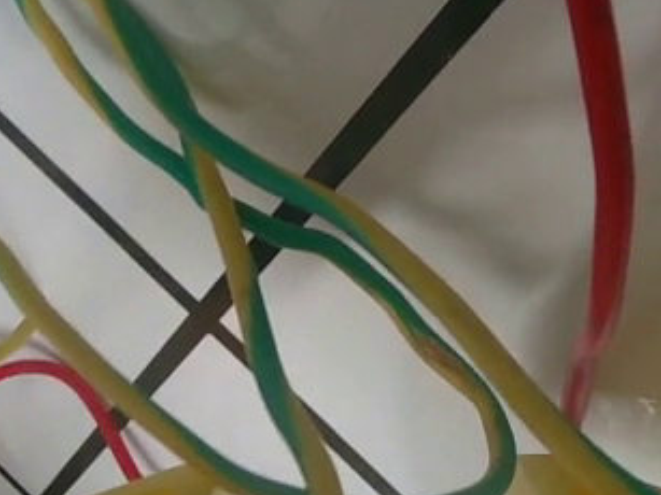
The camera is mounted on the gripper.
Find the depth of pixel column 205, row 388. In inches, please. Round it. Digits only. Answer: 5
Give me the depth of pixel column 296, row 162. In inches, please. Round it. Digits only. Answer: 4
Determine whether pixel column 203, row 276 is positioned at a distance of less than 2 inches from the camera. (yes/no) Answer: no
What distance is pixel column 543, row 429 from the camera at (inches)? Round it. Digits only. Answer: 3
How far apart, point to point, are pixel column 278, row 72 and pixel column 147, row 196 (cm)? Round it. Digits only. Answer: 3
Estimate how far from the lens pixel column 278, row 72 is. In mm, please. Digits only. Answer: 96
